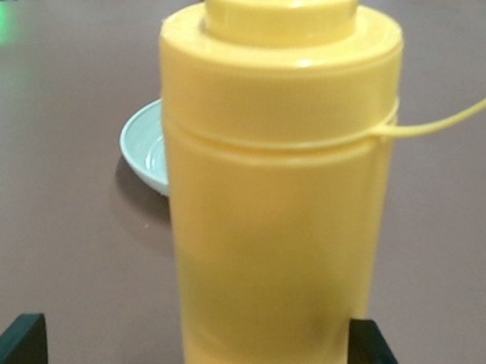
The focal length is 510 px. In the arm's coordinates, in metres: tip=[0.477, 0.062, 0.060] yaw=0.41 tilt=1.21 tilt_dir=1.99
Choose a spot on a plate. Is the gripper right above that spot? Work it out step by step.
Plate: pixel (143, 148)
Going straight down, the gripper lands at: (202, 330)
Offset right in the image ≈ -0.059 m
Offset up in the image ≈ 0.234 m
Image right, in the arm's axes = (cos(yaw), sin(yaw)) = (cos(0.41), sin(0.41)) = (0.917, 0.399)
Image up, in the arm's axes = (-sin(yaw), cos(yaw)) = (-0.399, 0.917)
Move = offset right * image right + offset up * image up = -0.059 * (0.917, 0.399) + 0.234 * (-0.399, 0.917) = (-0.147, 0.191) m
New position = tip + move = (0.477, 0.062) + (-0.147, 0.191) = (0.330, 0.253) m
Distance to move = sqrt((-0.147)^2 + 0.191^2) = 0.241 m
Lined up (within 0.02 m)? 0.241 >= 0.02, so no
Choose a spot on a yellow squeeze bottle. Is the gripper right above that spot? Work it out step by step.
Yellow squeeze bottle: pixel (281, 69)
Going straight down, the gripper lands at: (202, 330)
Offset right in the image ≈ 0.023 m
Offset up in the image ≈ -0.018 m (measured in the arm's xy plane; from this camera angle, the point appears above the landing spot)
Image right, in the arm's axes = (cos(yaw), sin(yaw)) = (cos(0.41), sin(0.41)) = (0.917, 0.399)
Image up, in the arm's axes = (-sin(yaw), cos(yaw)) = (-0.399, 0.917)
Move = offset right * image right + offset up * image up = 0.023 * (0.917, 0.399) + (-0.018) * (-0.399, 0.917) = (0.028, -0.007) m
New position = tip + move = (0.477, 0.062) + (0.028, -0.007) = (0.505, 0.055) m
Distance to move = sqrt(0.028^2 + (-0.007)^2) = 0.029 m
Lined up (within 0.02 m)? 0.029 >= 0.02, so no
